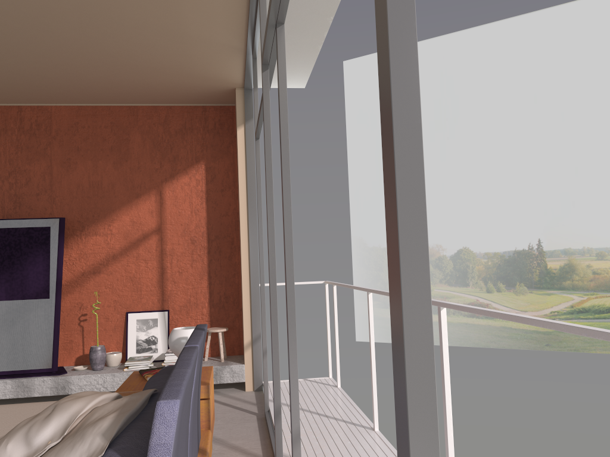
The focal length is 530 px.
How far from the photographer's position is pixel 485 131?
2074 cm

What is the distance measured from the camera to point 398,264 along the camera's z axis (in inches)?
24.4

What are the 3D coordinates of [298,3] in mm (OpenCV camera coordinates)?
(-45, -1627, 3812)

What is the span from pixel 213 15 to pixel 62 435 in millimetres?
3125

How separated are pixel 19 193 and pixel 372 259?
60.6 ft

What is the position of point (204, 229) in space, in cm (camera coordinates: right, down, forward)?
(-114, 1, 601)

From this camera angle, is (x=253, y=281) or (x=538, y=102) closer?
(x=253, y=281)

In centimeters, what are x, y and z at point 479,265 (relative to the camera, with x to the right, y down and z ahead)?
(685, 146, 2071)

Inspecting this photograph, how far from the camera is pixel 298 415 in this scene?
2275 mm

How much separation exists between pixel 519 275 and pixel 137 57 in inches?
721

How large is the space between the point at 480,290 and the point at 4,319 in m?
18.4

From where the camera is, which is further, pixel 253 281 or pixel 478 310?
pixel 253 281

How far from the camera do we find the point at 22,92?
17.9 feet

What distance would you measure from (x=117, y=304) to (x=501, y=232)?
17.4 metres

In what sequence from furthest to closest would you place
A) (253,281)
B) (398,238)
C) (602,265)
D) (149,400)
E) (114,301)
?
(602,265)
(114,301)
(253,281)
(149,400)
(398,238)

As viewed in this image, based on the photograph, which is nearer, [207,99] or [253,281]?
[253,281]

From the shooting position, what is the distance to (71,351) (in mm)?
5728

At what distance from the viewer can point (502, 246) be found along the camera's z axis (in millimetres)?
20275

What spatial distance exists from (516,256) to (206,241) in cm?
1673

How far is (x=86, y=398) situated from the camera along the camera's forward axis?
6.91 feet

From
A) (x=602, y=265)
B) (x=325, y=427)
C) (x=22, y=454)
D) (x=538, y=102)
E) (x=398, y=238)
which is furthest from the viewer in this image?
(x=538, y=102)

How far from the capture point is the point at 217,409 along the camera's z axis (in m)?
4.75

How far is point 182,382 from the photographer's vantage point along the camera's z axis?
5.35ft
